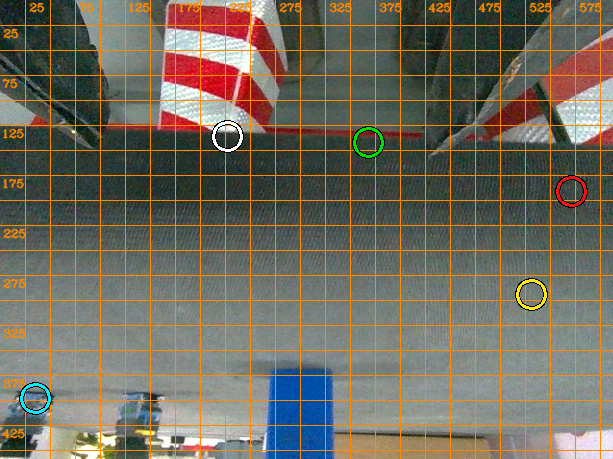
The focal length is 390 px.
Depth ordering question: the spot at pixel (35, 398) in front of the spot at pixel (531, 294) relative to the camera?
nope
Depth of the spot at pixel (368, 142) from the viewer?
Maybe 16.5cm.
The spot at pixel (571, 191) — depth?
Its depth is about 15.3cm.
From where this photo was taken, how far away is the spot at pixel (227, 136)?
The camera is 16.7cm from the spot at pixel (227, 136).
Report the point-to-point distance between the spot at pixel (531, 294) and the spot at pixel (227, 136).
I'd say 15.2cm.
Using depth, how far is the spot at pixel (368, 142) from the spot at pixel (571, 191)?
Around 8.2cm, point to point.
